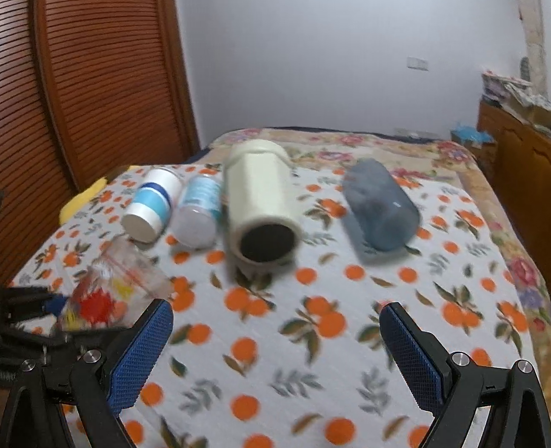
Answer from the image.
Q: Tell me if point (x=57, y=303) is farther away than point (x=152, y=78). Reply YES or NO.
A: NO
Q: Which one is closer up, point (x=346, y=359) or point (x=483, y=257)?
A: point (x=346, y=359)
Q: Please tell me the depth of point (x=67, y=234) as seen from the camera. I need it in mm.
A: approximately 341 mm
